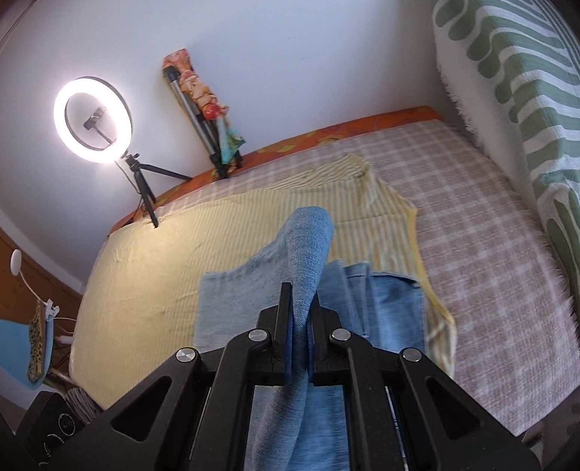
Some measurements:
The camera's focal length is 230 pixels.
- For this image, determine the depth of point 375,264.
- 10.7 inches
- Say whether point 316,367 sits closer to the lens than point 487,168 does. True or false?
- True
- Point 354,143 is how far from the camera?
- 17.2 inches
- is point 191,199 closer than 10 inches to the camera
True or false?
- False
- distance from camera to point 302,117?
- 19.8 inches
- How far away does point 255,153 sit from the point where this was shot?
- 22.0 inches
